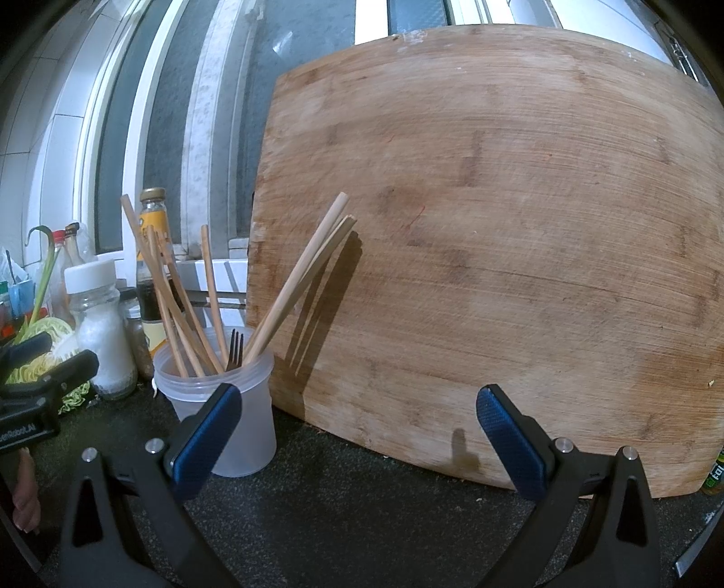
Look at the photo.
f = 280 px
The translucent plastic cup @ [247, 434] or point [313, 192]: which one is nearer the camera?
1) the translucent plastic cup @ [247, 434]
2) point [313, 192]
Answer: 1
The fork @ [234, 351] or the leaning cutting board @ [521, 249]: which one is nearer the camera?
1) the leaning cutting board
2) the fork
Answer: 1
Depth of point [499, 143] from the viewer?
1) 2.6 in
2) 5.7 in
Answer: 2
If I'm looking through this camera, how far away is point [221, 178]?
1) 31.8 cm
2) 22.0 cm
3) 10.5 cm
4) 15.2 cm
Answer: 1
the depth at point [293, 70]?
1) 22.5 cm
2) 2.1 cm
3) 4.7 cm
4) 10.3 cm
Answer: 1
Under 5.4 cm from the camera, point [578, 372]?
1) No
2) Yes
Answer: 1
